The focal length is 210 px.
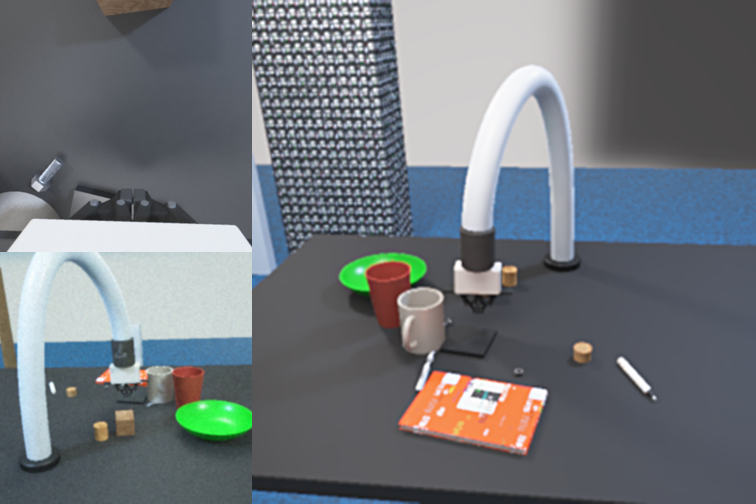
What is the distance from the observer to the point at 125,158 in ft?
0.549

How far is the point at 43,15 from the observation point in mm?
150

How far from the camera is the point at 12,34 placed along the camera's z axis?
15.4cm

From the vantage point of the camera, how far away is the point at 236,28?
0.471 ft

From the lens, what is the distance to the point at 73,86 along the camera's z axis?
15.9 centimetres

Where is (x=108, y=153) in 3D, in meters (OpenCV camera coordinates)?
(-0.013, 0.022, 0.167)

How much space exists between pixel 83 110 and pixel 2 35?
7.9 centimetres

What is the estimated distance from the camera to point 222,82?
0.151m

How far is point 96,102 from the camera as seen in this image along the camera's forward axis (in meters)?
0.160

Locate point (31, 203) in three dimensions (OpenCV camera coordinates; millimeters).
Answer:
(-75, 62, 169)

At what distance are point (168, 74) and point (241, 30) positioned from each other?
5.6 centimetres

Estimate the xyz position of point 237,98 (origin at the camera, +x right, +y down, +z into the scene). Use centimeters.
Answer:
(8.0, -2.0, 15.3)

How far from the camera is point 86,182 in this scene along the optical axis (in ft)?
0.570

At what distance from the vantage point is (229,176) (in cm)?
16.5
